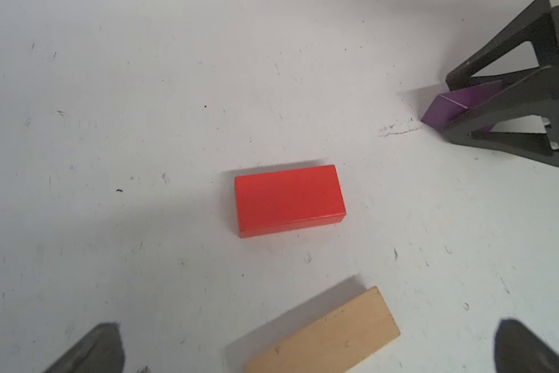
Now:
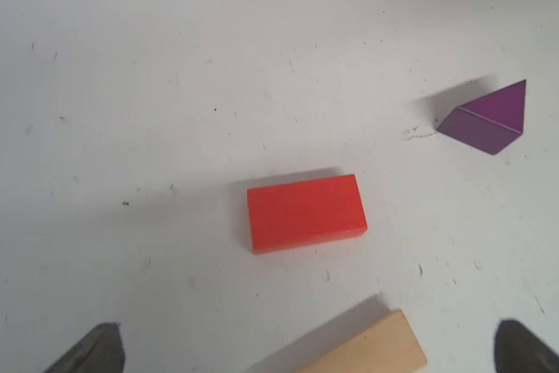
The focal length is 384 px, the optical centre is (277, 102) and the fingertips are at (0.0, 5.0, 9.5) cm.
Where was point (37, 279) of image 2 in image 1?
[34, 260]
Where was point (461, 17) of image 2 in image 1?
[435, 26]
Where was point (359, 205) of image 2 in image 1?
[338, 193]
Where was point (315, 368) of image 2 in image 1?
[296, 338]
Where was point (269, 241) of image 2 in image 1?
[254, 225]
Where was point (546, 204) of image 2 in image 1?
[512, 195]
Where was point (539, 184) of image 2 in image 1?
[506, 176]
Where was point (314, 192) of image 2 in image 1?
[297, 180]
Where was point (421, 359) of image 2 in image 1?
[395, 331]
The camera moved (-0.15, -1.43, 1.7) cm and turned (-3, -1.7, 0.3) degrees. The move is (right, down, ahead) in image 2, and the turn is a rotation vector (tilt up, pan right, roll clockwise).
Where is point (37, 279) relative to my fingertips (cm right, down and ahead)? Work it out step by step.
In image 1: (34, 260)
Lens distortion: small
Without the rotation = (34, 260) rotated by (3, 1.7, -0.3) degrees = (55, 236)
Shift in y = 236 − 279 = -43 px
Pixels from centre = 236 − 102 = 134 px
Depth = (focal length × move down − pixels from centre × move ahead) ÷ shift = (384 × (-1.43) − 134 × 1.7) ÷ (-43) = (-549.12 − 227.8) ÷ (-43) = -776.92 ÷ (-43) = 18.1 cm
Right of the camera ≈ -11.4 cm
Down from the camera ≈ 7.8 cm
Offset = (right, down, depth) − fingertips = (-11.4, 7.8, 18.1) − (0.0, 5.0, 9.5) = (-11.4, 2.8, 8.6) cm
Is that point where the fingertips would close? no
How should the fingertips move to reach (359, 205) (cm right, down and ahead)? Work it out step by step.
In image 1: (338, 193)
Lens distortion: small
Without the rotation = (338, 193) rotated by (3, 1.7, -0.3) degrees = (349, 172)
Shift in y = 172 − 205 = -33 px
Pixels from centre = 172 − 102 = 70 px
Depth = (focal length × move down − pixels from centre × move ahead) ÷ shift = (384 × (-1.43) − 70 × 1.7) ÷ (-33) = (-549.12 − 119) ÷ (-33) = -668.12 ÷ (-33) = 20.2 cm
Right of the camera ≈ 4.3 cm
Down from the camera ≈ 5.0 cm
Offset = (right, down, depth) − fingertips = (4.3, 5.0, 20.2) − (0.0, 5.0, 9.5) = (4.3, 0.0, 10.7) cm
Is that point where the fingertips would close? no
